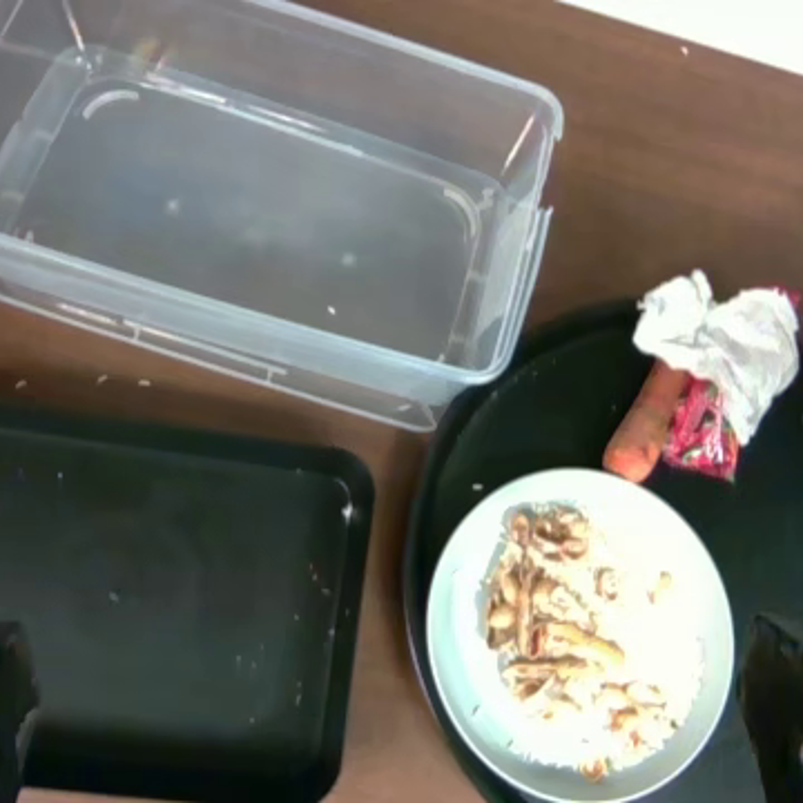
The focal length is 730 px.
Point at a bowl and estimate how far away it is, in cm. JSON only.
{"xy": [647, 531], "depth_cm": 45.0}
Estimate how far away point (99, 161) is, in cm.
47.6
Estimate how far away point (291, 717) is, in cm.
40.4
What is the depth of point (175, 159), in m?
0.48
